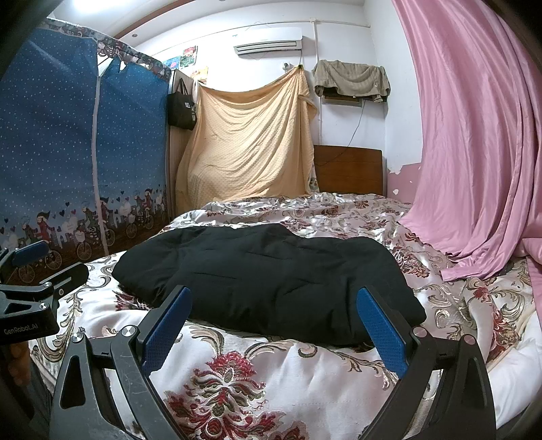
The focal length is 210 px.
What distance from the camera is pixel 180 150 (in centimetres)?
157.3

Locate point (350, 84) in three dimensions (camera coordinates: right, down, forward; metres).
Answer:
(0.784, -1.411, 1.569)

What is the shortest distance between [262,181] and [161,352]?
1.541 metres

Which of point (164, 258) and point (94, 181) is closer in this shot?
point (164, 258)

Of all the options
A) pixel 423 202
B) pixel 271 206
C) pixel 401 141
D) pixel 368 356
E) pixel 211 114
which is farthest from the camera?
pixel 211 114

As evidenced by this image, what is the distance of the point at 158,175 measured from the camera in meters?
1.262

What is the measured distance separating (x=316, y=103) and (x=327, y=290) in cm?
208.9

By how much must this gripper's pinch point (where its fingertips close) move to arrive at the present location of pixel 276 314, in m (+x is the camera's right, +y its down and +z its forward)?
(0.007, 0.072, 0.121)

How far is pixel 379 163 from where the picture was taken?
1.777 m

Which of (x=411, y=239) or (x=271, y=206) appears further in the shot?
(x=271, y=206)

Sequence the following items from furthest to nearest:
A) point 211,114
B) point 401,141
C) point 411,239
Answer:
point 211,114
point 401,141
point 411,239

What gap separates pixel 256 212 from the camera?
41.60 inches

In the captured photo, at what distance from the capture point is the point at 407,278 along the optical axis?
403mm

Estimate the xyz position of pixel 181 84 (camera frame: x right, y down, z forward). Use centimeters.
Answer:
(-78.5, -127.8, 139.7)

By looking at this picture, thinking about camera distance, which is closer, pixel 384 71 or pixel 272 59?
pixel 384 71

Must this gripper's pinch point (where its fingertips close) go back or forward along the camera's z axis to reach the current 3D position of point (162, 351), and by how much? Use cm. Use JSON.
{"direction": "back", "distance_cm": 5.9}

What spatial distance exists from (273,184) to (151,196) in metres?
0.889

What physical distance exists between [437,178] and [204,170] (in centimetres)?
154.4

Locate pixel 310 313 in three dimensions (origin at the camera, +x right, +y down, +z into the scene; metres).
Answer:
(0.051, 0.106, 0.244)

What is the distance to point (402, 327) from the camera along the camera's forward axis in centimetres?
6.6

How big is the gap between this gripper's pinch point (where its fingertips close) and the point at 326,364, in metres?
0.100

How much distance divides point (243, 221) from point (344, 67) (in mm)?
1924

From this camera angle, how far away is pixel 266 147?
1644 mm

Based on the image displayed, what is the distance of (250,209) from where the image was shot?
111.7 cm

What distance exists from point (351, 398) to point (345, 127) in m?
2.152

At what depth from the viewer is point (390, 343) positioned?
0.066m

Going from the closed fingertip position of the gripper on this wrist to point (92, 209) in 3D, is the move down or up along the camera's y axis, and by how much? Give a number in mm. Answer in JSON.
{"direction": "up", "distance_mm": 133}
